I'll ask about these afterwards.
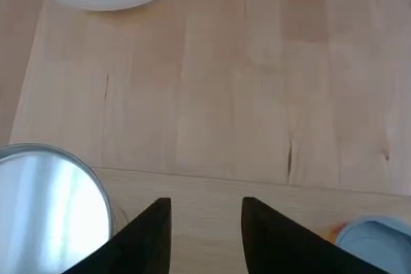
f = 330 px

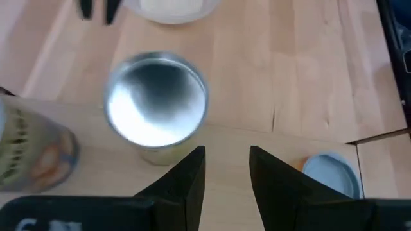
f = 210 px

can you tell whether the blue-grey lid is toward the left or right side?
Right.
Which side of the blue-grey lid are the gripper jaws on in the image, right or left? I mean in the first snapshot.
Left.
